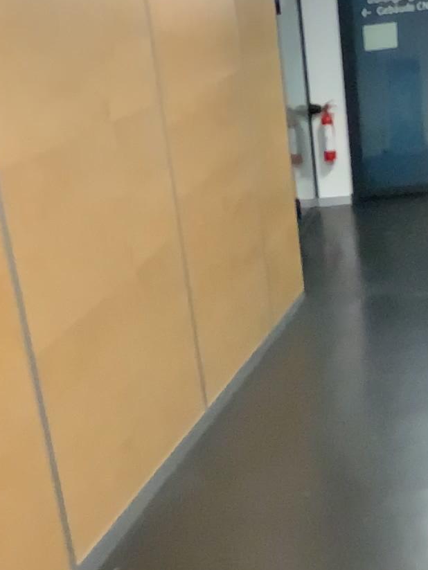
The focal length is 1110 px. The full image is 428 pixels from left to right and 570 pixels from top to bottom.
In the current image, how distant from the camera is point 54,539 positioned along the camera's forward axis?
3097 millimetres

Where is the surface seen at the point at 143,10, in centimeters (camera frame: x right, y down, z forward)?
(-26, -100, 427)

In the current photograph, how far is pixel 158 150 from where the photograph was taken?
4.33 meters

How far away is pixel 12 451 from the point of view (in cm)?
285

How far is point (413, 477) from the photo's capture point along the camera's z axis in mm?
3773

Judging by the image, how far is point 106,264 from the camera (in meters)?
3.67

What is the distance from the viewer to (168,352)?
431 cm

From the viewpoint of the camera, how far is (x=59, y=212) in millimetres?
3309

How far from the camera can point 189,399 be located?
459cm

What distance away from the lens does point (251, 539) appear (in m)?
3.42
